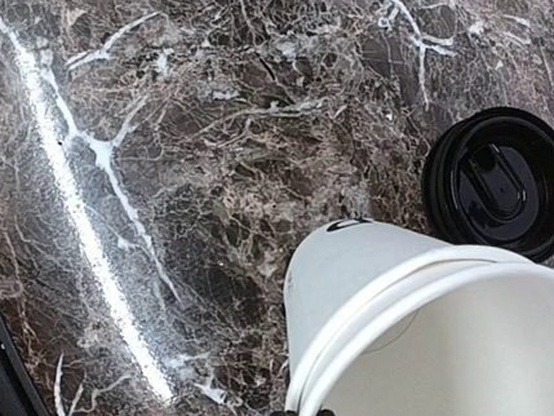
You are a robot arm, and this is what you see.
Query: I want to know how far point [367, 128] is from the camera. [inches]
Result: About 10.5 inches.
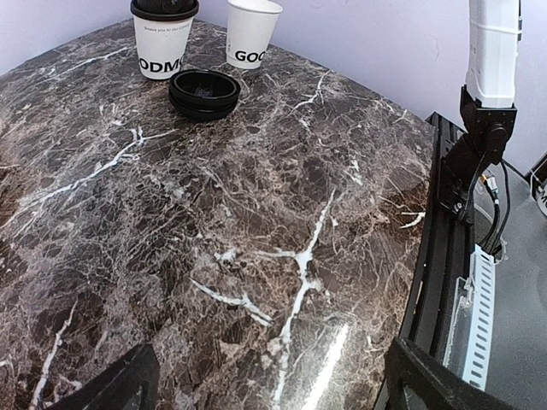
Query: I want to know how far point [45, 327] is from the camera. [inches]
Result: About 6.6 inches.
